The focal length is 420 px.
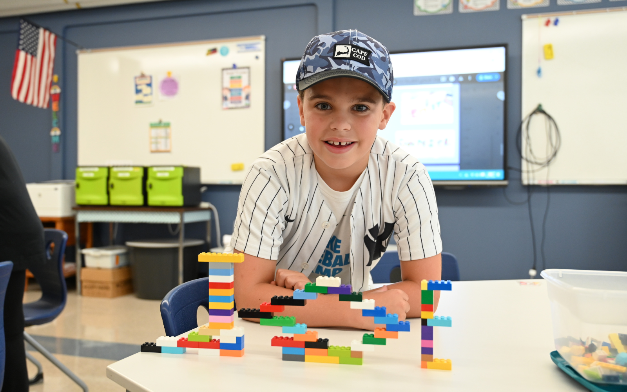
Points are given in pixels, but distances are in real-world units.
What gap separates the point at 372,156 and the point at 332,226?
218 mm

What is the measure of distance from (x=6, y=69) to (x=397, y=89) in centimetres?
431

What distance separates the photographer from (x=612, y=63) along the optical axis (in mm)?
3191

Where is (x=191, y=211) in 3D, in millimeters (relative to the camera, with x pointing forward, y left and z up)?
(3670, 1069, -139)

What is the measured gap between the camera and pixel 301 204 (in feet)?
3.59

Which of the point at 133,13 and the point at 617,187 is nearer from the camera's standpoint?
the point at 617,187

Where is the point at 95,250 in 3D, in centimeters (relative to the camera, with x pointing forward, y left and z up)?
(375, 196, -49)

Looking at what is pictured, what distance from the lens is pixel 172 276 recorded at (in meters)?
3.56

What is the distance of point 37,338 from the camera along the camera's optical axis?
265 centimetres

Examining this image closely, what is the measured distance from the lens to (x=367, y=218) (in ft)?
3.63

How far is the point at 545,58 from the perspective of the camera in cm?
329

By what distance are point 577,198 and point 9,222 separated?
12.0 ft

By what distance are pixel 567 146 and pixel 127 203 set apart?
369cm

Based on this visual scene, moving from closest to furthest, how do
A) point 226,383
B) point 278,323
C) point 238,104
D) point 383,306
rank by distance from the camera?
point 226,383
point 278,323
point 383,306
point 238,104

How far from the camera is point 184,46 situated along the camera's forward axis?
406 centimetres

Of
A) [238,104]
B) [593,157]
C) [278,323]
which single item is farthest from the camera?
[238,104]

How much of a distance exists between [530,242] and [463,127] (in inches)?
42.9

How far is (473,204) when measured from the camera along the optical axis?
3.48 m

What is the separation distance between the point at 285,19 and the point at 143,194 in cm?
205

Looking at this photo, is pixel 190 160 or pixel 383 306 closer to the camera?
pixel 383 306

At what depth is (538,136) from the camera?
3.32 metres

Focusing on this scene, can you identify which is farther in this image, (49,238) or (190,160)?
(190,160)

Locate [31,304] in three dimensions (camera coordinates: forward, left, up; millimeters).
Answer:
(1892, 1277, -491)
